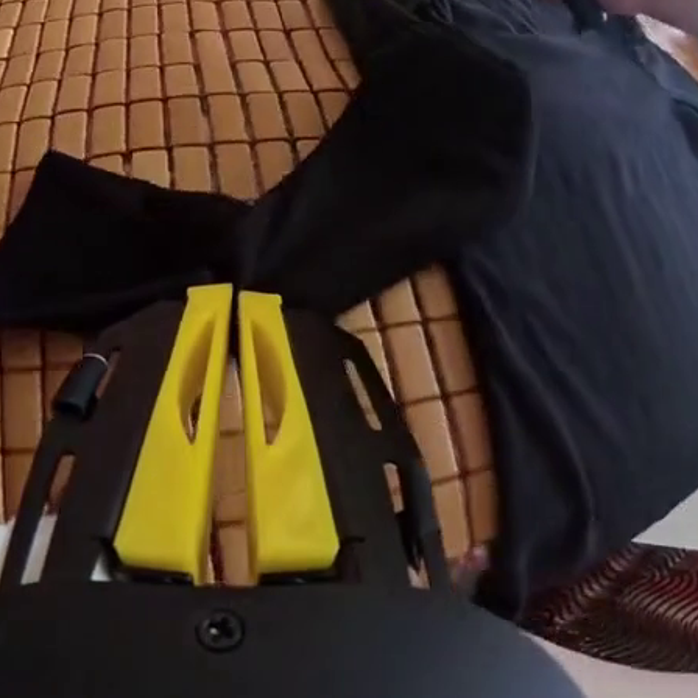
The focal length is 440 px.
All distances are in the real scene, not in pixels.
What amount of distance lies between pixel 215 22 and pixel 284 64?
7.5cm

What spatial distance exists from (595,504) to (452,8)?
17.08 inches

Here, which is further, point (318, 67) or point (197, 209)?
point (318, 67)

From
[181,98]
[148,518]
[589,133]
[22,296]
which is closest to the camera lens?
[148,518]

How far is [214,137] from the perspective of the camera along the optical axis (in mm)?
246

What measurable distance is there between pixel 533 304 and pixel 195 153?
23.2 centimetres

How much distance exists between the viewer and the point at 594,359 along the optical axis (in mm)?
284

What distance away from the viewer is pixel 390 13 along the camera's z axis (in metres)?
0.304

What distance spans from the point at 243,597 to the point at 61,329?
0.672 ft

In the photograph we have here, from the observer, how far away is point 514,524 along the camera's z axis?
9.50 inches

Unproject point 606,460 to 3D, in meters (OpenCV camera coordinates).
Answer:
(0.174, 0.076, 0.271)

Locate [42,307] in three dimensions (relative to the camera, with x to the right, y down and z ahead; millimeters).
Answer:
(-160, -18, 192)

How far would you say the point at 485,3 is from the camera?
374 mm

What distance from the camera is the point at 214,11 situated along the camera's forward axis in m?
0.279

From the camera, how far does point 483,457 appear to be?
242 mm

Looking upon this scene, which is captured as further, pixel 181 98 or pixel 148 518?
pixel 181 98

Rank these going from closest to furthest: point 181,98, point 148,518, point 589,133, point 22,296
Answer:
point 148,518
point 22,296
point 181,98
point 589,133

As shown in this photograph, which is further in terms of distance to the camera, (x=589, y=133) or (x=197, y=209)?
(x=589, y=133)

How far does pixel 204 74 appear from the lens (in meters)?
0.259

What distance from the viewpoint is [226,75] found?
10.35 inches

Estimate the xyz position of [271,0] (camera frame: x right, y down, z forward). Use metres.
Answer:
(-0.051, -0.297, 0.298)

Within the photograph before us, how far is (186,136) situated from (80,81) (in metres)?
0.104

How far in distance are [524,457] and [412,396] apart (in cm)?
7.7
